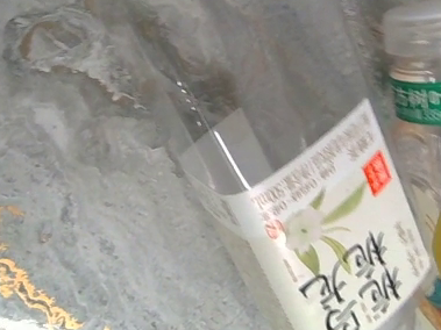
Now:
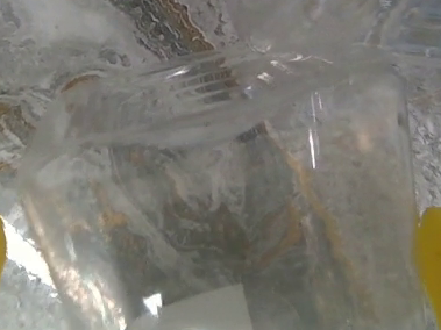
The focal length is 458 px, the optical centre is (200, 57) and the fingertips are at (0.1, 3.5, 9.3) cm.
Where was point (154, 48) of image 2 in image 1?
out of view
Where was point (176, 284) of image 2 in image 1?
[200, 121]
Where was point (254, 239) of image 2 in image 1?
[238, 75]
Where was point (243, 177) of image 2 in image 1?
[217, 35]
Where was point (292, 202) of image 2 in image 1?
[254, 45]
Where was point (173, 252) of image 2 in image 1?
[192, 99]
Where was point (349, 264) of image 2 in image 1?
[301, 76]
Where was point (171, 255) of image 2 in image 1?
[191, 101]
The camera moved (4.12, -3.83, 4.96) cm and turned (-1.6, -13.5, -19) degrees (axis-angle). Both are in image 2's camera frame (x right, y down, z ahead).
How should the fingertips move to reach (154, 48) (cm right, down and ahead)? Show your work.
Same point in image 1: out of view, so can't triangulate
Estimated depth ≈ 11.6 cm
Right of the camera = (x − centre x) × depth ÷ focal length = (154 − 200) × 11.6 ÷ 458 = -1.2 cm
Down from the camera = (y − centre y) × depth ÷ focal length = (48 − 57) × 11.6 ÷ 458 = -0.2 cm
From the fingertips = (right, down, depth) − fingertips = (-1.2, -0.2, 11.6) − (0.1, 3.5, 9.3) = (-1.3, -3.7, 2.3) cm
Would closing now pinch that exact spot? no
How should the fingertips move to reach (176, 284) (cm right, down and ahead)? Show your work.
Same point in image 1: (200, 121)
Lens distortion: small
Without the rotation = (200, 121) rotated by (1.6, 13.5, 19) degrees = (288, 124)
Disparity in y = 124 − 284 = -160 px
Pixels from centre = 124 − 57 = 67 px
Depth = (focal length × move down − pixels from centre × move ahead) ÷ disparity = (458 × (-3.83) − 67 × 4.96) ÷ (-160) = (-1754.14 − 332.32) ÷ (-160) = -2086.46 ÷ (-160) = 13.0 cm
Right of the camera = (x − centre x) × depth ÷ focal length = (176 − 200) × 13.0 ÷ 458 = -0.7 cm
Down from the camera = (y − centre y) × depth ÷ focal length = (284 − 57) × 13.0 ÷ 458 = 6.4 cm
From the fingertips = (right, down, depth) − fingertips = (-0.7, 6.4, 13.0) − (0.1, 3.5, 9.3) = (-0.8, 2.9, 3.7) cm
Would closing now pinch that exact spot? no
